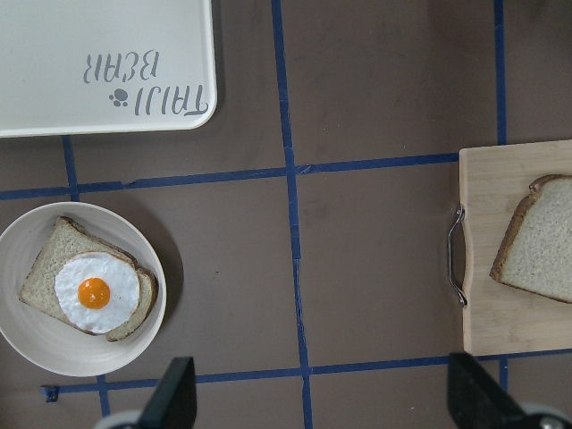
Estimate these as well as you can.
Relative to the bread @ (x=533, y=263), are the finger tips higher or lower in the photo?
The finger tips are lower in the photo.

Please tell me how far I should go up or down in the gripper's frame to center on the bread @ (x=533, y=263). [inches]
You'd move 1.1 in down.

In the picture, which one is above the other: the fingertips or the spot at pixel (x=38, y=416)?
In the picture, the fingertips are above the spot at pixel (x=38, y=416).

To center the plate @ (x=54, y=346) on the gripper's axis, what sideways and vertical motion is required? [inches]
It's 11.0 in left and 5.0 in down.

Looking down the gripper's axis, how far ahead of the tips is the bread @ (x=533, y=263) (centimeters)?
Roughly 29.0 cm ahead of the tips.

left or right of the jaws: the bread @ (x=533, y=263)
Looks like right.

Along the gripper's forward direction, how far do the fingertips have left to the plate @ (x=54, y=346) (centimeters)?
30.1 cm in the pointing direction.

